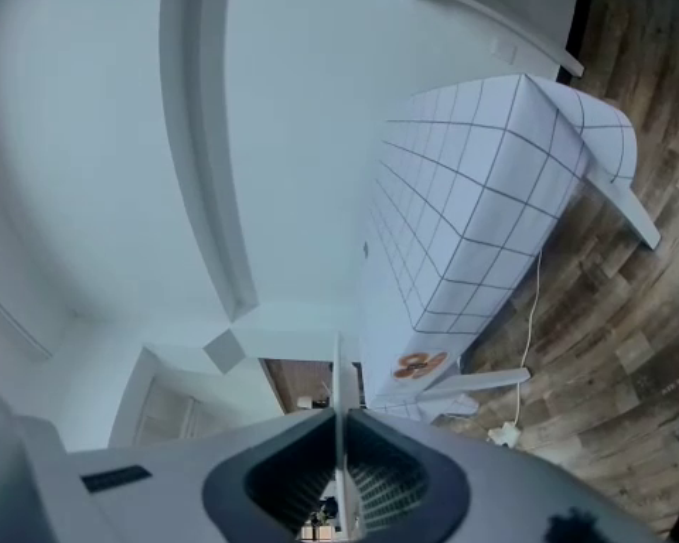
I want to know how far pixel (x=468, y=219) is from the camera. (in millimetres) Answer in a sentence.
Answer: Pixel (x=468, y=219) appears at a camera distance of 227 millimetres.
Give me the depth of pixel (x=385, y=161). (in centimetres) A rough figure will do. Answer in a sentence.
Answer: Pixel (x=385, y=161) sits 64 centimetres from the camera.
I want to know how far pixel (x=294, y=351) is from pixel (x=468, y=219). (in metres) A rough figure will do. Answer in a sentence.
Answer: In the real scene, pixel (x=294, y=351) and pixel (x=468, y=219) are separated by 1.26 metres, point to point.
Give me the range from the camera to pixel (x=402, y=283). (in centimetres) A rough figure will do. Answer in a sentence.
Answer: Pixel (x=402, y=283) has a depth from the camera of 42 centimetres.
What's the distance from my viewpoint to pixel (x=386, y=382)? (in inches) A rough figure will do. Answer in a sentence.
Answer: The depth of pixel (x=386, y=382) is 18 inches.
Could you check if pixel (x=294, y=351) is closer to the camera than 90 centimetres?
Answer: No
